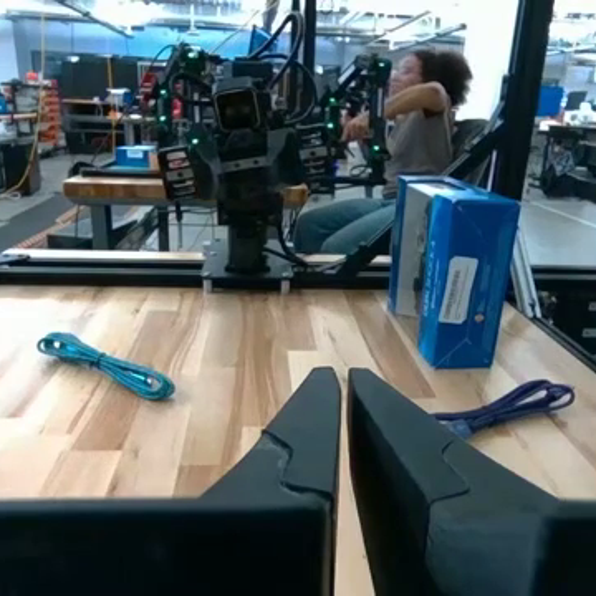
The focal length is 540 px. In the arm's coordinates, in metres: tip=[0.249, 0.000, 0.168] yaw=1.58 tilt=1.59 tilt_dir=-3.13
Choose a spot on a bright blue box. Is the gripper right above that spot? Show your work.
Bright blue box: pixel (456, 221)
Where the gripper would land: below the image
Gap right in the image ≈ 0.126 m
Gap up in the image ≈ 0.396 m
Image right, in the arm's axes = (cos(yaw), sin(yaw)) = (cos(1.58), sin(1.58)) = (-0.009, 1.000)
Image up, in the arm's axes = (-sin(yaw), cos(yaw)) = (-1.000, -0.009)
Move = gap right × image right + gap up × image up = 0.126 × (-0.009, 1.000) + 0.396 × (-1.000, -0.009) = (-0.397, 0.122) m
Target = tip + move = (0.249, 0.000) + (-0.397, 0.122) = (-0.148, 0.122) m
Distance to move = √((-0.397)² + 0.122²) = 0.415 m
Lined up (within 0.02 m)? 0.415 ≥ 0.02, so no
